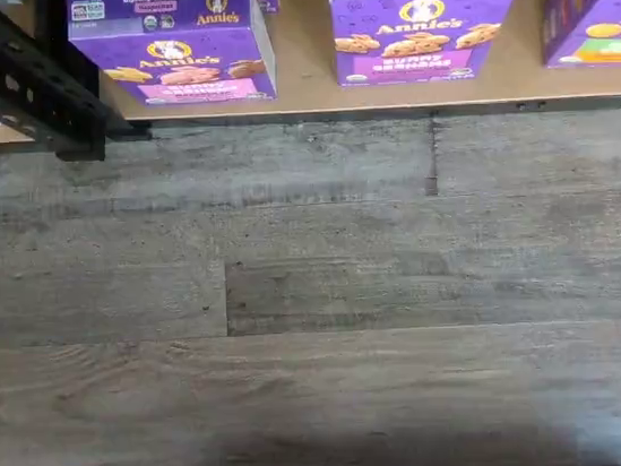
<question>Estimate depth: the point at (429, 396). Roughly is fine.</question>
<answer>around 725 mm</answer>
<question>Estimate the real-world distance between the point at (58, 204) and the point at (147, 233). Roughly is fine.</question>
<answer>around 110 mm</answer>
<question>i need the depth for the point at (545, 326)
Roughly is fine.</question>
<answer>around 725 mm</answer>
<question>Let me know the depth of the point at (588, 387). Roughly is fine.</question>
<answer>around 714 mm</answer>
<question>Please tell me the depth of the point at (242, 413) as seen from the camera. Roughly is fine.</question>
<answer>around 739 mm</answer>
